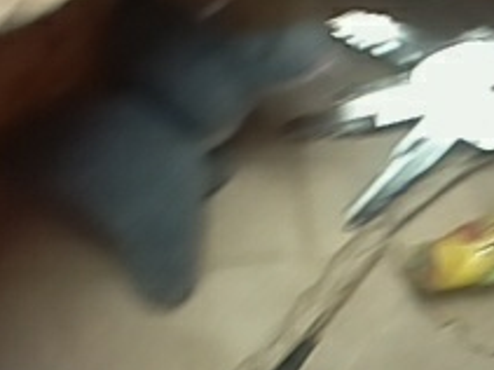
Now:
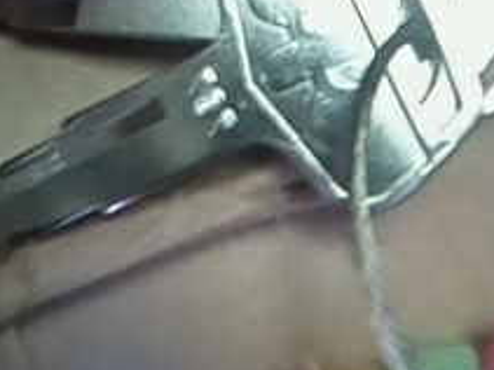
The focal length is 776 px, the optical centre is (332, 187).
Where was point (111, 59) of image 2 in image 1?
[395, 134]
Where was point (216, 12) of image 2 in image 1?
[428, 107]
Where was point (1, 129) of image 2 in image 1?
[367, 169]
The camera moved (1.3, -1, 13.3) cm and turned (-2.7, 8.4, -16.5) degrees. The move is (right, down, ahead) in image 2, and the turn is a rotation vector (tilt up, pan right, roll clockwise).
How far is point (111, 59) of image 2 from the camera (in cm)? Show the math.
In image 1: (395, 134)
Lens distortion: small
Without the rotation = (395, 134) rotated by (2.7, -8.4, 16.5) degrees = (300, 102)
Disparity in x = 300 - 111 = 189 px
Pixels from centre = 300 - 332 = -32 px
Depth = (focal length * move right - pixels from centre * move ahead) / disparity = (776 * 1.3 - (-32) * 13.3) / 189 = (1008.8 - (-425.6)) / 189 = 1434.4 / 189 = 7.6 cm
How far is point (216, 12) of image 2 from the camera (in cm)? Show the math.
In image 1: (428, 107)
Lens distortion: small
Without the rotation = (428, 107) rotated by (2.7, -8.4, 16.5) degrees = (339, 85)
Disparity in x = 339 - 216 = 123 px
Pixels from centre = 339 - 332 = 7 px
Depth = (focal length * move right - pixels from centre * move ahead) / disparity = (776 * 1.3 - 7 * 13.3) / 123 = (1008.8 - 93.1) / 123 = 915.7 / 123 = 7.4 cm
